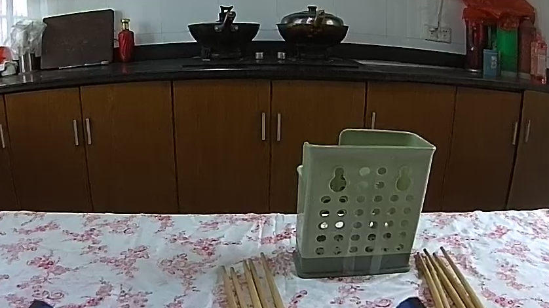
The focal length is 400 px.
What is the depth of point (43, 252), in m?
0.443
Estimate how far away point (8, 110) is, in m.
1.492
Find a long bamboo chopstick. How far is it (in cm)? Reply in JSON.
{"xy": [228, 287], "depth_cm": 38.1}
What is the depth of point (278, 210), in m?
1.625
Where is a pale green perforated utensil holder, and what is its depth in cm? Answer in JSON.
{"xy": [363, 187], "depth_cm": 36.2}
